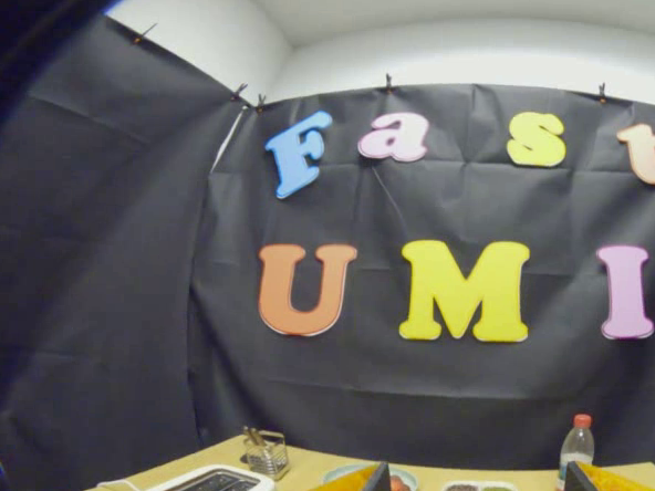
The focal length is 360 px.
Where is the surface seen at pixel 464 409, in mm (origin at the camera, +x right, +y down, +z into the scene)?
(330, 492, 785)

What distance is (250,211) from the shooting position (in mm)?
1237

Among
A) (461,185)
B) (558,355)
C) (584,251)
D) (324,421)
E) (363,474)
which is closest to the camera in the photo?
(363,474)

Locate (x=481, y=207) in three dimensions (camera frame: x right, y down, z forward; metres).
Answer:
(0.435, -0.136, 0.964)

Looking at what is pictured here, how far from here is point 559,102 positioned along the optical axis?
0.985 metres

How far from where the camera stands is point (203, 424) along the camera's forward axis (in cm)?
104.2

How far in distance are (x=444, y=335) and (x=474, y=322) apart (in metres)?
0.092

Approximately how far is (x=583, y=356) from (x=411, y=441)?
0.551 m

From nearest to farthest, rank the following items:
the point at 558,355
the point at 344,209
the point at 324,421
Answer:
the point at 558,355 → the point at 324,421 → the point at 344,209

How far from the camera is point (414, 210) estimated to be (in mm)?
1039

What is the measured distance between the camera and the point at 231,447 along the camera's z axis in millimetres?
808

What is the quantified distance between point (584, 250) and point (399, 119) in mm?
800

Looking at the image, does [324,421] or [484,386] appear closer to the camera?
[484,386]

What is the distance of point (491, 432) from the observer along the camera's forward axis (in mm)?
734

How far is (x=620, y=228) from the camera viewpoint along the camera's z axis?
764mm

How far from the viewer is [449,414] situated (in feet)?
2.610

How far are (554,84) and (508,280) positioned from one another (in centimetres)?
89.8

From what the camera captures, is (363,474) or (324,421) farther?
(324,421)

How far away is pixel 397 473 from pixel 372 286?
1.891 feet

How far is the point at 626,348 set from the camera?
65.2cm

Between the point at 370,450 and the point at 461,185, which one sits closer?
the point at 370,450

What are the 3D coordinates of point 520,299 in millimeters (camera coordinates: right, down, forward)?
(509, 159, 835)

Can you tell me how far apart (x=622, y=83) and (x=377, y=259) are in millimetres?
1221
